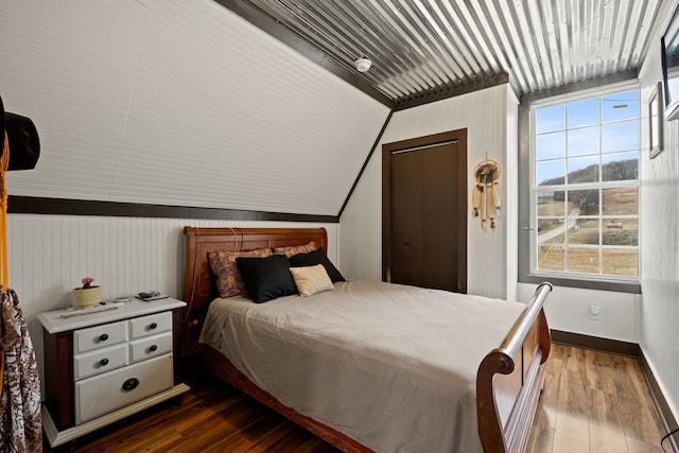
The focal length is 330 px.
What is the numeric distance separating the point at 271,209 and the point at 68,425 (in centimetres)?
229

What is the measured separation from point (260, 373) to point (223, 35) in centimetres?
217

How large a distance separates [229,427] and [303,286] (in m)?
1.14

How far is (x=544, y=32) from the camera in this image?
2467 millimetres

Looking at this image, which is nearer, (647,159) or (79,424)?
(79,424)

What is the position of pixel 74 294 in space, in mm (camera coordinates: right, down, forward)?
(-1682, 431, 2066)

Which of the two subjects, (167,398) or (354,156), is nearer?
(167,398)

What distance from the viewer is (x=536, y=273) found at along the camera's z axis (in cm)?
352

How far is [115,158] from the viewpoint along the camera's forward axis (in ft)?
7.30

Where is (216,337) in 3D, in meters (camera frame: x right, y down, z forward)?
(-0.91, 0.83, 2.42)

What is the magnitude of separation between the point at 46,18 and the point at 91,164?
86 cm

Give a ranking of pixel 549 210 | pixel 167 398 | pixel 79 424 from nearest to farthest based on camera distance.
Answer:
pixel 79 424 → pixel 167 398 → pixel 549 210

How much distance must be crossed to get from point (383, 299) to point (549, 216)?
2161mm

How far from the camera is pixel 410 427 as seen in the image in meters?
1.37

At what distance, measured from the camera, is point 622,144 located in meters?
3.12

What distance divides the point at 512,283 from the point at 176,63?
3.54 m

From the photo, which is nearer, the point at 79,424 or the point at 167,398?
the point at 79,424

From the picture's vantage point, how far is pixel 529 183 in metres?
3.54

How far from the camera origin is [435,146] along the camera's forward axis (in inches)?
140

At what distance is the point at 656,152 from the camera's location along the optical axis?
234 cm

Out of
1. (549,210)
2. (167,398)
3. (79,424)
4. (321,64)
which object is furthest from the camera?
(549,210)

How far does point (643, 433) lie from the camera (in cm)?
192

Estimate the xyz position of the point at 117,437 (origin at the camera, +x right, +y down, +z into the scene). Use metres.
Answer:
(-1.30, 1.23, 1.90)
